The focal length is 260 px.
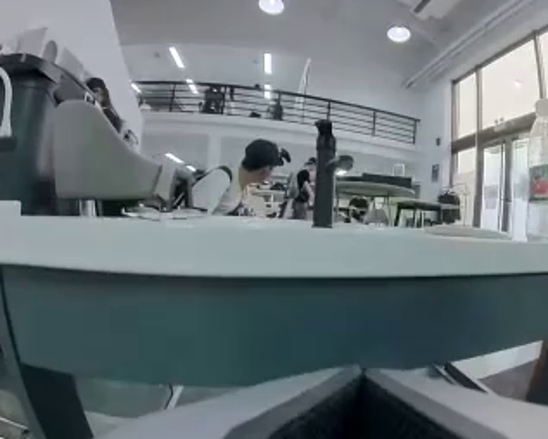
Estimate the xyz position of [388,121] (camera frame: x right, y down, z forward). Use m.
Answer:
(2.888, -2.700, 6.341)

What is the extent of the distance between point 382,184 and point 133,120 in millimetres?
3986

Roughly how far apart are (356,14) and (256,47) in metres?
2.457

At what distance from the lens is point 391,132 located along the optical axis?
6.360m

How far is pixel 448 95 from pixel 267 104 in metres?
4.436

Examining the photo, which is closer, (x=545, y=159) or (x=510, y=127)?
(x=545, y=159)

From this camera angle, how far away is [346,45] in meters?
5.806

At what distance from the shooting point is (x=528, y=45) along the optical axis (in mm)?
3027

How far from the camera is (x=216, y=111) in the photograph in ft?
20.125

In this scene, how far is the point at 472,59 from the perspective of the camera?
4.316 meters

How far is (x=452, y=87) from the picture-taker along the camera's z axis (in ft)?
16.628

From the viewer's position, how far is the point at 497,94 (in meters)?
3.867

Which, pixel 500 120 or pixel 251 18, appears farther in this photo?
pixel 251 18

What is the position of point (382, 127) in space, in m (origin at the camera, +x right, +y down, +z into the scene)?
(2.744, -2.536, 6.358)

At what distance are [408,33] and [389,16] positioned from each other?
61.6 centimetres

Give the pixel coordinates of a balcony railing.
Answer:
[232, 97]

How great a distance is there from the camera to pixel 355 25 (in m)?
5.320
